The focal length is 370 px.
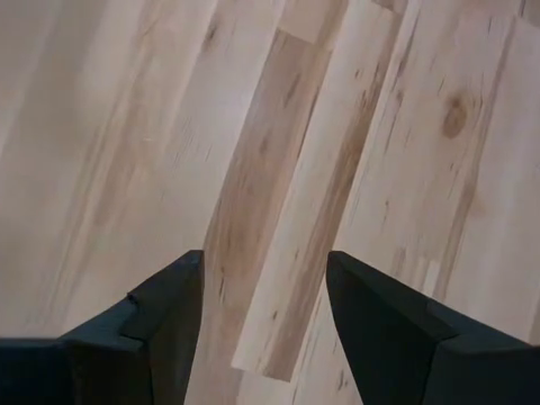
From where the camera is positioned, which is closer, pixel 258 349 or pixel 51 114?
pixel 51 114

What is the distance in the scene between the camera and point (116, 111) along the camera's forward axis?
0.740ft

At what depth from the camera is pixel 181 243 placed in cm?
23.4

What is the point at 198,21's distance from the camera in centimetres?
24.2

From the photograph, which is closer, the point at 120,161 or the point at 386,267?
the point at 120,161

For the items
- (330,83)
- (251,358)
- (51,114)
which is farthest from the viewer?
(330,83)

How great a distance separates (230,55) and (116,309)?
21.8 cm

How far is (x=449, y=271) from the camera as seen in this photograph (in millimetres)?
289

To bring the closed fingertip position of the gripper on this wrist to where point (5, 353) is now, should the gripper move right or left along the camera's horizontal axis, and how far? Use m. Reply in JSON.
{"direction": "left", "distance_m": 0.026}

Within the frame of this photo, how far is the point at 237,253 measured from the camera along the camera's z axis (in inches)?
9.62

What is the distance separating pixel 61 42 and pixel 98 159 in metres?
0.077

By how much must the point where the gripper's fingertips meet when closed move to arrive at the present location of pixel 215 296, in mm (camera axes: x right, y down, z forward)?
(-37, 42, 129)

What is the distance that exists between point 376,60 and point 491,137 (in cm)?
11.3

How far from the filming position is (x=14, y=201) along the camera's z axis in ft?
0.679

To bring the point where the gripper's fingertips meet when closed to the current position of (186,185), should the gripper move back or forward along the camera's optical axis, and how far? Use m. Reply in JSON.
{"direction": "forward", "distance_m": 0.126}

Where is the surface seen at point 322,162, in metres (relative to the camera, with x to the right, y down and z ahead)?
(0.036, -0.028, 0.263)

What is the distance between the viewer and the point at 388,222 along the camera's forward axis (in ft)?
0.907

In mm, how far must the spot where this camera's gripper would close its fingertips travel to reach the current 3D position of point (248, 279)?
140

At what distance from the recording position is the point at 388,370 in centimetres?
7.6

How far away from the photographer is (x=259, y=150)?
0.251 meters

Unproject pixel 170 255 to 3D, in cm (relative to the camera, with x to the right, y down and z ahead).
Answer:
(-6.5, 3.5, 23.2)

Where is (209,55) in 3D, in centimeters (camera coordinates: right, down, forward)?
(-4.1, -9.9, 24.3)

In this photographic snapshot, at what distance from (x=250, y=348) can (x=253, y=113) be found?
0.524ft

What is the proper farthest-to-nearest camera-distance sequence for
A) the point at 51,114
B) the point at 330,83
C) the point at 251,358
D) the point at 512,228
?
the point at 512,228 → the point at 330,83 → the point at 251,358 → the point at 51,114

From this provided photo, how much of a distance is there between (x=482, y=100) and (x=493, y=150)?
4.0 centimetres

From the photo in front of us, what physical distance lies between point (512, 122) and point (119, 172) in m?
0.305

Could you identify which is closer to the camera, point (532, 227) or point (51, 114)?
point (51, 114)
